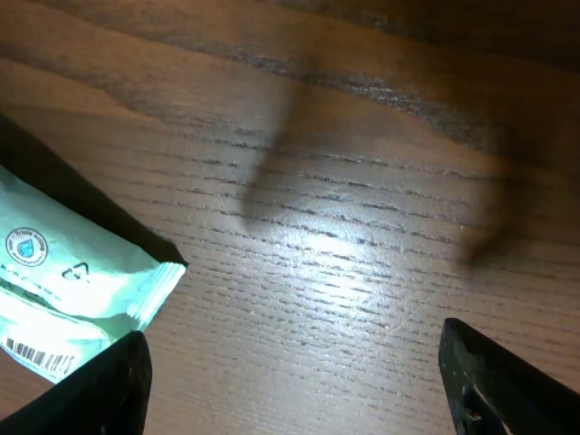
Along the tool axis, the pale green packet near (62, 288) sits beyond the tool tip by 3.0 centimetres.
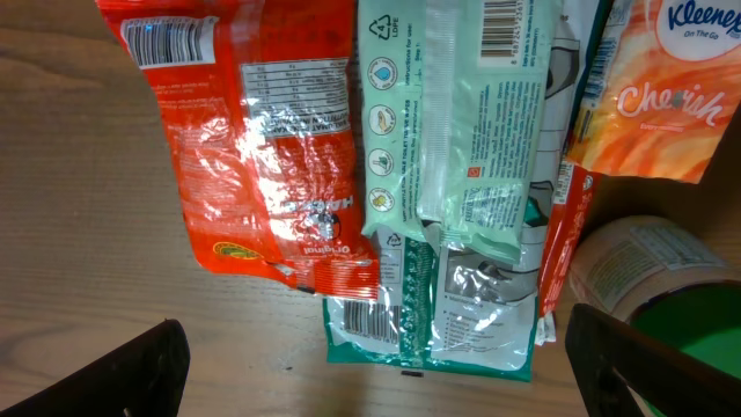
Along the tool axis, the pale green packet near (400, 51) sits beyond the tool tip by 9.0 centimetres.
